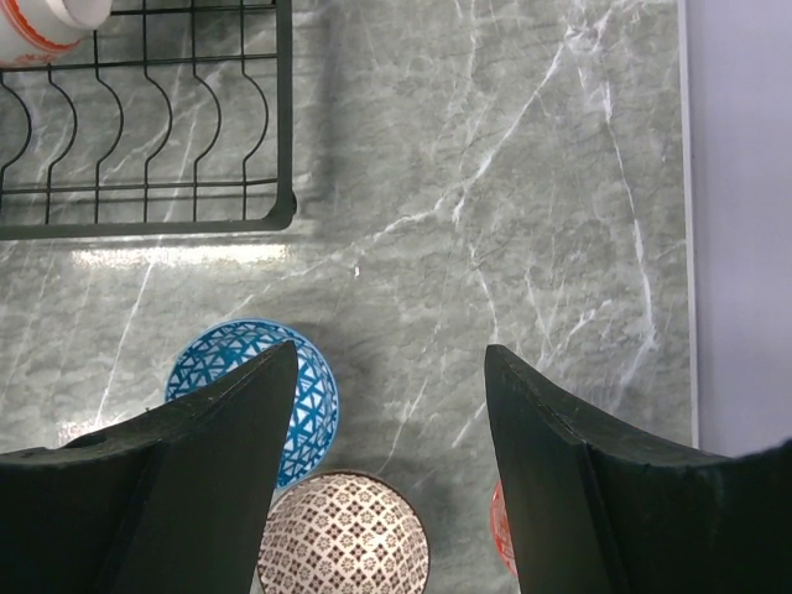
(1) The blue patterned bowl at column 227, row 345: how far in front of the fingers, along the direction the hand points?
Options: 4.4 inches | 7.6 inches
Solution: 4.4 inches
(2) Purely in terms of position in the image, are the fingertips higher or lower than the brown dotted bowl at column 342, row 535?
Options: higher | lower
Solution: higher
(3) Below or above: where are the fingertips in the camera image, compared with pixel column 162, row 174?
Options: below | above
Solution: below
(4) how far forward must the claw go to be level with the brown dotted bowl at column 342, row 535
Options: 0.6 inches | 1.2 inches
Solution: 0.6 inches
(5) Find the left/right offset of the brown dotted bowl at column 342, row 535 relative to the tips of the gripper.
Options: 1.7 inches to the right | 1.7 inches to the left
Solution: 1.7 inches to the left
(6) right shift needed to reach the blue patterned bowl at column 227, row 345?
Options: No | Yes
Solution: No
